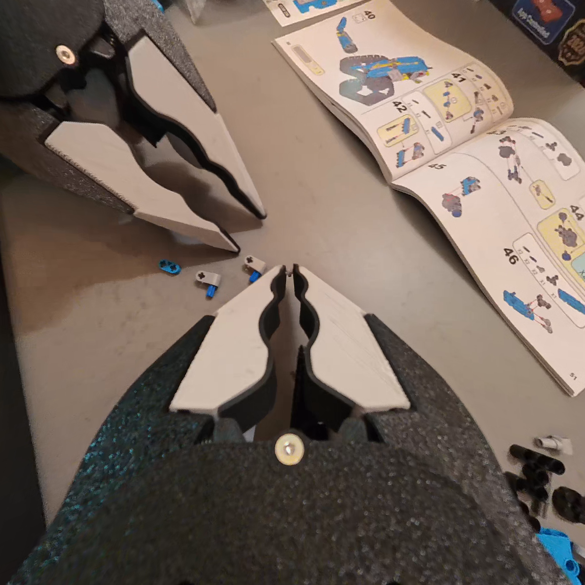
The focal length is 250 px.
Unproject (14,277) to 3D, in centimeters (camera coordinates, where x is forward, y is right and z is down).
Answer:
(17.0, -19.2, -1.0)

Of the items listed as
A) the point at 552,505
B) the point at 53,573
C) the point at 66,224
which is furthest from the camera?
the point at 66,224

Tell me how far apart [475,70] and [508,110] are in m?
0.04

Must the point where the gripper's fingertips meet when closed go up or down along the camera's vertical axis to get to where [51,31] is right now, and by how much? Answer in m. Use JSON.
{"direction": "up", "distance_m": 0.089}

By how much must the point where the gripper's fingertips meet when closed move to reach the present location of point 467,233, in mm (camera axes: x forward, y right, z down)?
(19, 123, -26)

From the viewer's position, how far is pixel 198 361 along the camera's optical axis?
0.08 m

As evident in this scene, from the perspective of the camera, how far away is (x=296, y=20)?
9.61 inches

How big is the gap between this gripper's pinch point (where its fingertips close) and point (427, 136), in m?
0.16

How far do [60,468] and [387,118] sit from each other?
31.7cm

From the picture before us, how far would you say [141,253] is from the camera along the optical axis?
0.579 feet

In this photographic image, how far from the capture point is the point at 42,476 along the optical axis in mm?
139

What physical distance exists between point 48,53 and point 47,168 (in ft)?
0.14

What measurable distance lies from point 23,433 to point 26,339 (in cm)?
5.6

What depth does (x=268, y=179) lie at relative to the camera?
195 millimetres

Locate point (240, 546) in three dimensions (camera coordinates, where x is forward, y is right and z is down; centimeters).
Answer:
(3.9, -0.8, 4.1)

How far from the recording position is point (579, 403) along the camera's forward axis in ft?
0.50

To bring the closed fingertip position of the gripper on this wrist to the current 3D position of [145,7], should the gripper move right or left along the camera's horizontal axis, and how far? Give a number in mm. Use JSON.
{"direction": "left", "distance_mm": 66}

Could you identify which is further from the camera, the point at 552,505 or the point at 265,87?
the point at 265,87

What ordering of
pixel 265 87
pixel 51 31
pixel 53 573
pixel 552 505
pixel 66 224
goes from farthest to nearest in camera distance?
pixel 265 87 > pixel 66 224 > pixel 552 505 > pixel 51 31 > pixel 53 573

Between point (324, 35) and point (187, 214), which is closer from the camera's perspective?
point (187, 214)

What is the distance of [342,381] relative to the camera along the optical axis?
70 millimetres

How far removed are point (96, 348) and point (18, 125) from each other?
4.73 inches

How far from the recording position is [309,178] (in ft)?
0.64

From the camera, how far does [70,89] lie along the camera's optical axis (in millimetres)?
115

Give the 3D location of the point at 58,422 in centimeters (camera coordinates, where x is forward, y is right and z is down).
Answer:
(14.6, -13.9, 7.8)

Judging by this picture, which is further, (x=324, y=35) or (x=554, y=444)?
(x=324, y=35)

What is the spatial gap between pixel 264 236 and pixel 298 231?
2.5 centimetres
